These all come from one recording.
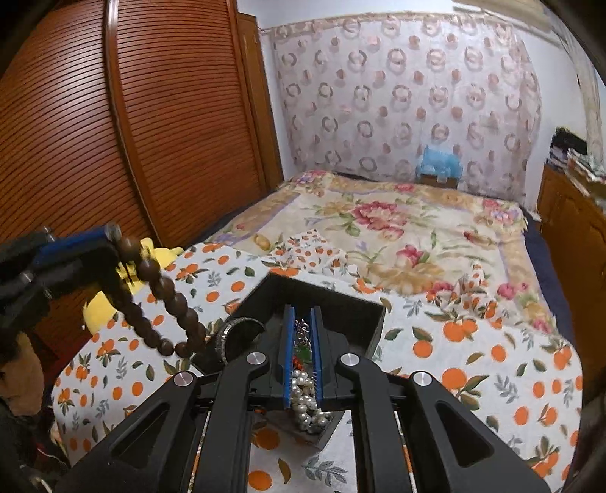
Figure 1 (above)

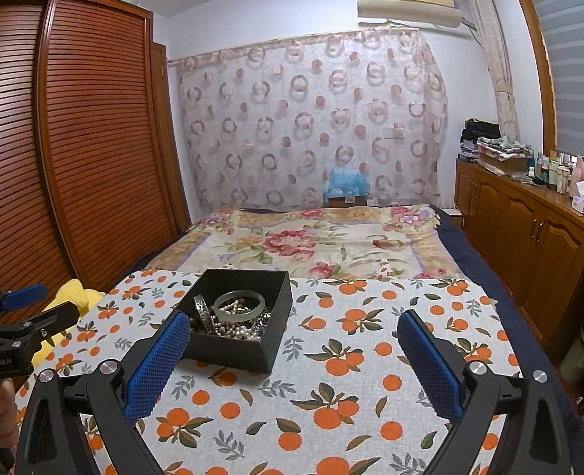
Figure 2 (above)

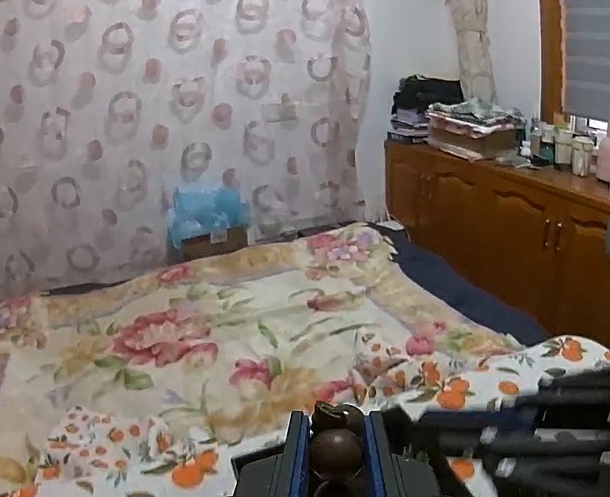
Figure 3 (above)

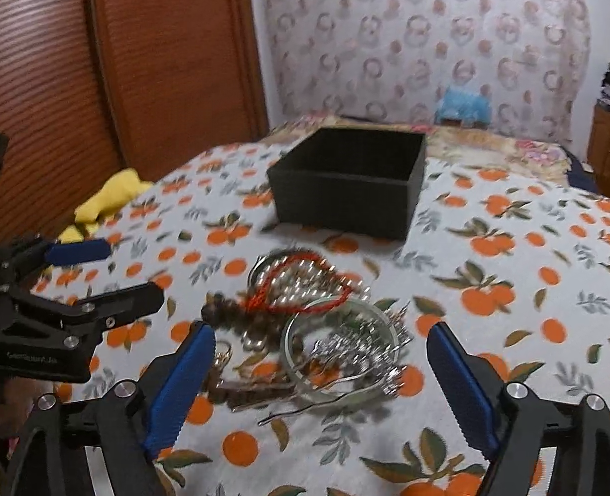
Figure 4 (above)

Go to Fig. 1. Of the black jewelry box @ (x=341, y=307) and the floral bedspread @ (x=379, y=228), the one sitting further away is the floral bedspread.
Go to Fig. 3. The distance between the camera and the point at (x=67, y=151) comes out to 174 cm.
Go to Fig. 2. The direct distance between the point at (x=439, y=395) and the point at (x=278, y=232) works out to 130 cm.
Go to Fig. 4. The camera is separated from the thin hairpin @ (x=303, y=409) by 16 cm.
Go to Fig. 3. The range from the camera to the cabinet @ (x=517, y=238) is 156 cm.
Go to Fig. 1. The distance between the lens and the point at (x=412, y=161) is 168 cm.
